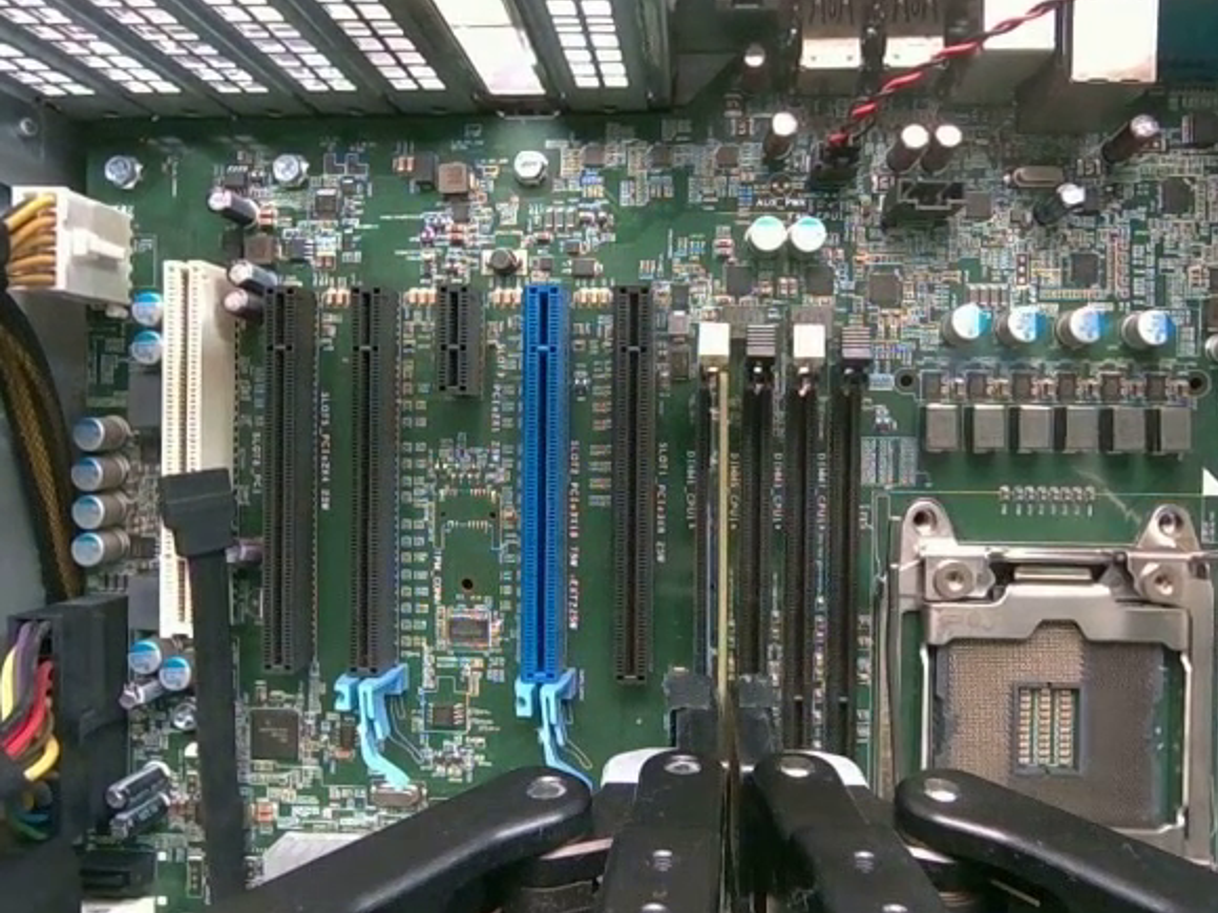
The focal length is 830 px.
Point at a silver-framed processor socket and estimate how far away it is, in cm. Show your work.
Pixel: (1044, 693)
Edges: (885, 677), (1215, 683)
Apparent size = sqrt((1215 - 885)**2 + (683 - 677)**2) = 330 px
True size ~ 7.6 cm
Distance = focal length * true size / apparent size = 830 * 7.6 / 330 = 19.1 cm
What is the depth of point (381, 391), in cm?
19.2
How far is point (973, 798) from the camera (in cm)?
9.9
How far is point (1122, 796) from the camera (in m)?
0.187
